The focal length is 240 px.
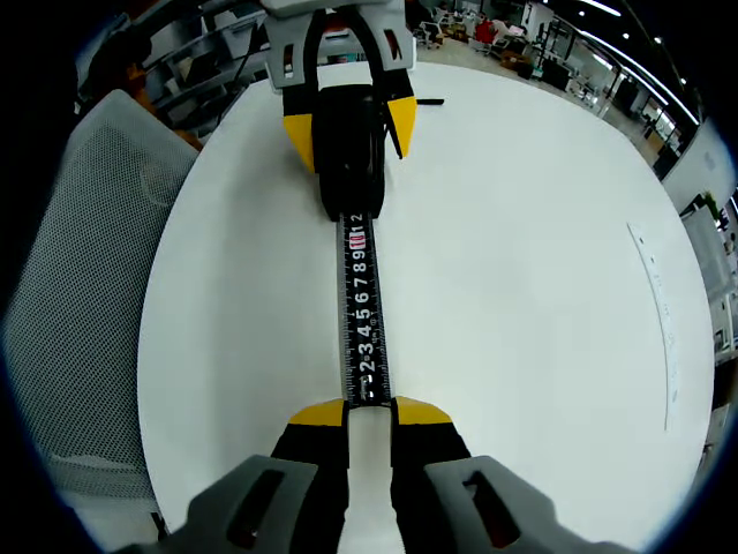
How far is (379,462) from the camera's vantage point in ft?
0.380

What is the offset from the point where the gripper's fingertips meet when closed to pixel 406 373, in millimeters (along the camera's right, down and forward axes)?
(16, -10, 11)

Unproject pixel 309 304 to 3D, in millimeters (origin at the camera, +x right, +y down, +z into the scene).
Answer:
(-40, 12, 154)

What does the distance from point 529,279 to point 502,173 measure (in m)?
0.115

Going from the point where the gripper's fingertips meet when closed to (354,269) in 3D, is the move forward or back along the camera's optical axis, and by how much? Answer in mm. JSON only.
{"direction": "forward", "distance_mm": 26}

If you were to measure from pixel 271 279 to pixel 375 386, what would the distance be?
10.0 cm

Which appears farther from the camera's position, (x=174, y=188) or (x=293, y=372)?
(x=174, y=188)

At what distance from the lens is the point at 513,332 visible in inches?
5.61

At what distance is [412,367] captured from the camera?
137 millimetres

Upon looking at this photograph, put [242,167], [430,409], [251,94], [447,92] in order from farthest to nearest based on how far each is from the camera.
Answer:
[251,94]
[447,92]
[242,167]
[430,409]

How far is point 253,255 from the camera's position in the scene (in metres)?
0.169

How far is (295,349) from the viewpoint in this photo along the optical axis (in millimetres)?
143

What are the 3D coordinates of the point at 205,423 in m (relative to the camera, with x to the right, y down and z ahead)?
(-0.116, 0.096, 0.121)

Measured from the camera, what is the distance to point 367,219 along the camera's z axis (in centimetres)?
16.6

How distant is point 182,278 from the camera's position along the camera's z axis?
0.539ft

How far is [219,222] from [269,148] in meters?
0.104

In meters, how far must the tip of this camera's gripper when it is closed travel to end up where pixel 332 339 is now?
0.045

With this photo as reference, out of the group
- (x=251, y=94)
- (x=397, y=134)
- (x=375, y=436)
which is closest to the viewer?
(x=375, y=436)

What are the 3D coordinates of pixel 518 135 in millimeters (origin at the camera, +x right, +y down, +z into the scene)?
(191, -196, 233)

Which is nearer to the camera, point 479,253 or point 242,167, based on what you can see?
point 479,253

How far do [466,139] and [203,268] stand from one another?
289 millimetres

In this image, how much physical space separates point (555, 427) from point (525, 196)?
200 millimetres

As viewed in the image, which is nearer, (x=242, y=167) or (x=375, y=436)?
(x=375, y=436)

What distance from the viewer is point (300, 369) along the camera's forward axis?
138mm

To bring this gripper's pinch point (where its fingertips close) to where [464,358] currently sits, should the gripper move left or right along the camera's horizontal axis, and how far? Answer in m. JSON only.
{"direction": "right", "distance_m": 0.052}

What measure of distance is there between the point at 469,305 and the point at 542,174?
0.193 m

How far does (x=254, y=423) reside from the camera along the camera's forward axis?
4.88 inches
